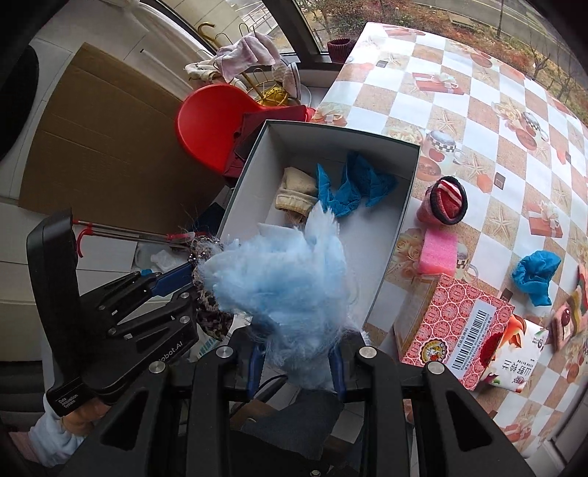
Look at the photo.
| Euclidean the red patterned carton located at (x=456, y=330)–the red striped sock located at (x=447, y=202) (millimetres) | 161 |
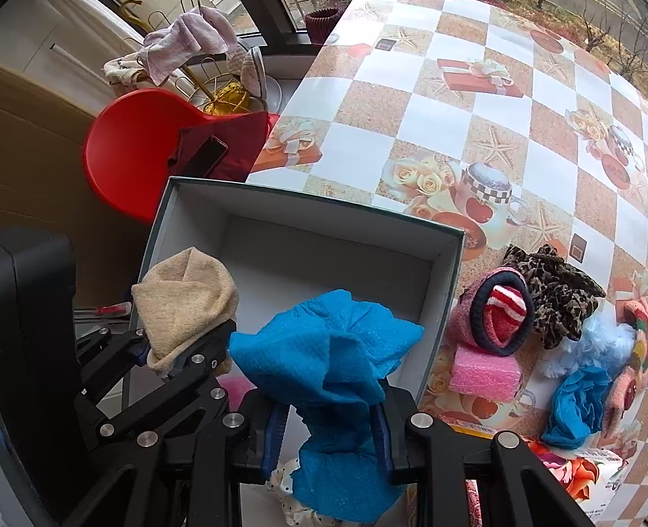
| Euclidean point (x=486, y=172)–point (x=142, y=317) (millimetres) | 298 |
